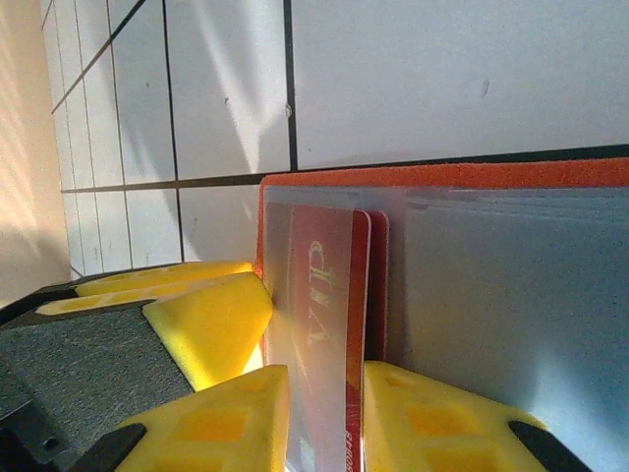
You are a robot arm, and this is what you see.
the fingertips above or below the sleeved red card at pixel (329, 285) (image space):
below
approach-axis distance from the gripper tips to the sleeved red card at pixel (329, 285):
1.5 cm
